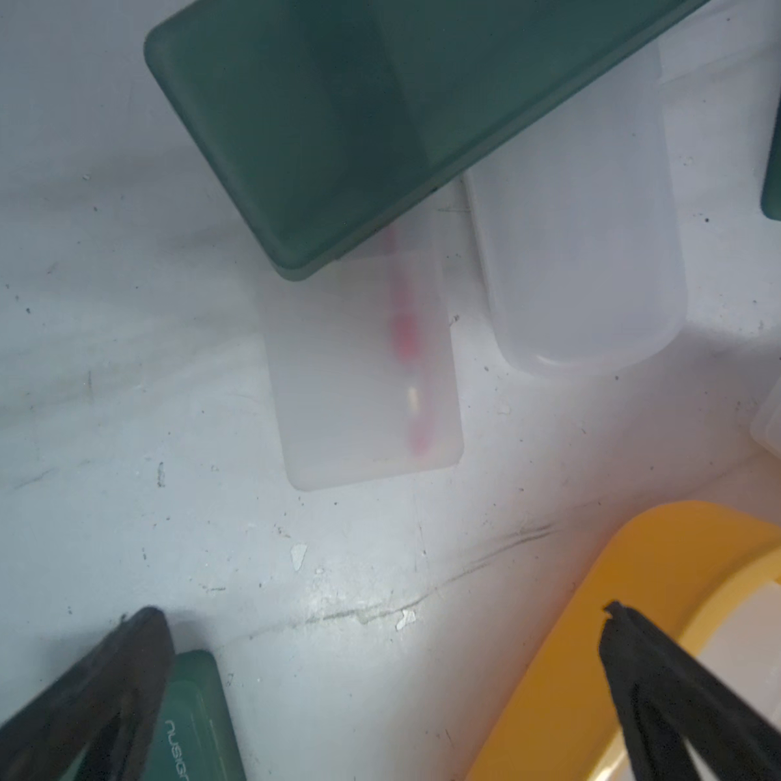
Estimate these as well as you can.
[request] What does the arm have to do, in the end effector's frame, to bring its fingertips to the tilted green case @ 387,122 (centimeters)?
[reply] left by 0.2 / up by 9.4 / forward by 8.4
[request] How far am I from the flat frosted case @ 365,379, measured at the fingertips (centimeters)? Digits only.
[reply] 10.2
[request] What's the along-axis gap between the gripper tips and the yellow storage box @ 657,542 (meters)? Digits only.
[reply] 0.056
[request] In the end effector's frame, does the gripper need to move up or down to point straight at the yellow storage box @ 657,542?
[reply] down
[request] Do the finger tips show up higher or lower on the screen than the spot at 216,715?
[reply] higher
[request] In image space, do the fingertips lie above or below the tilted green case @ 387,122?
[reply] below
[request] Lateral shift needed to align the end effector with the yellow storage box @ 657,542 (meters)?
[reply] right by 0.096
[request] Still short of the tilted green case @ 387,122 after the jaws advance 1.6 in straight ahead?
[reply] yes
